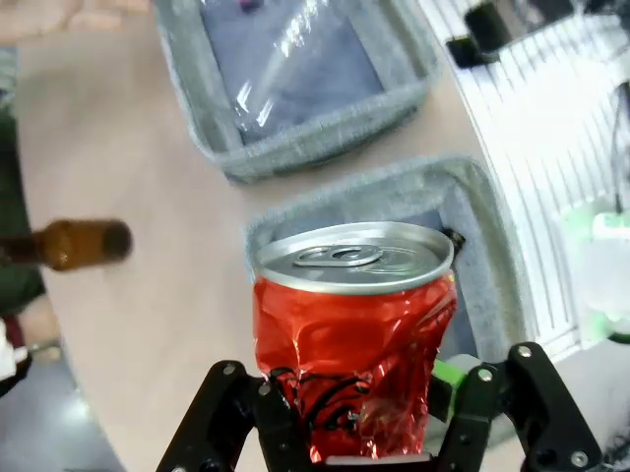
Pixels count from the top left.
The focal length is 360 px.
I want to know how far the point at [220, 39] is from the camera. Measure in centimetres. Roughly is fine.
36 centimetres
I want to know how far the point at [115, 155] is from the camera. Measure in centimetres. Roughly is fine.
38 centimetres
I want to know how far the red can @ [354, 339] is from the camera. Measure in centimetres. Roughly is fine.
10 centimetres
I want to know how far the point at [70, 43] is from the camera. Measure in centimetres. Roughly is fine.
38 centimetres
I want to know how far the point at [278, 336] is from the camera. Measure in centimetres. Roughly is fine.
11 centimetres
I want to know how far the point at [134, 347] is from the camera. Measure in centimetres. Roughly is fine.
39 centimetres
